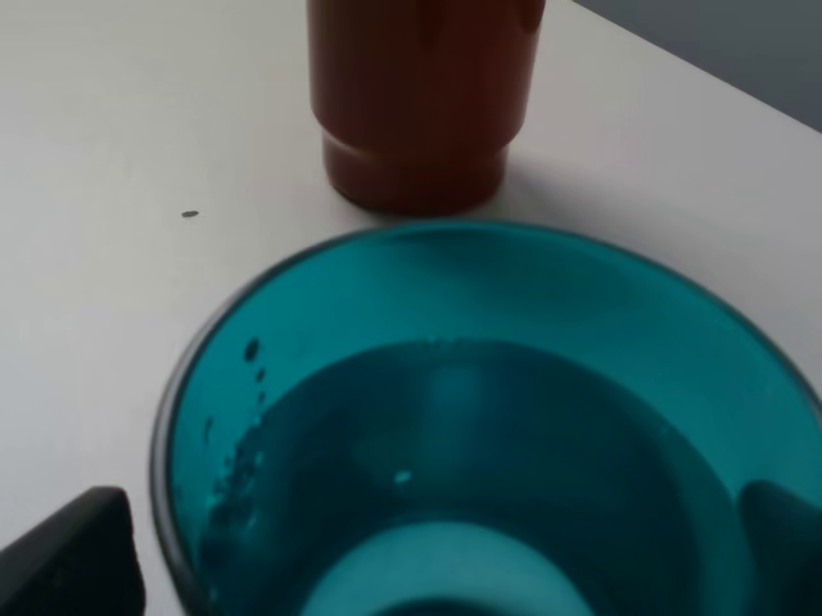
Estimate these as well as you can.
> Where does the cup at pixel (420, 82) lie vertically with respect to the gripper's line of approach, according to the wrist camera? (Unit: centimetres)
4.5 up
